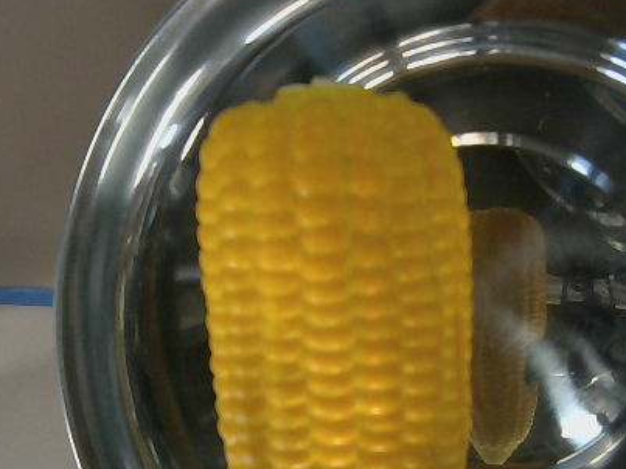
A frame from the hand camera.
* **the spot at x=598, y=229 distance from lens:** 26.8 centimeters
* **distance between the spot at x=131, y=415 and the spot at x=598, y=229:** 18.0 centimeters
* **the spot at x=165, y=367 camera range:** 25.2 centimeters
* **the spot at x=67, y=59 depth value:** 39.4 centimeters
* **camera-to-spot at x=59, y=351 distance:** 23.1 centimeters
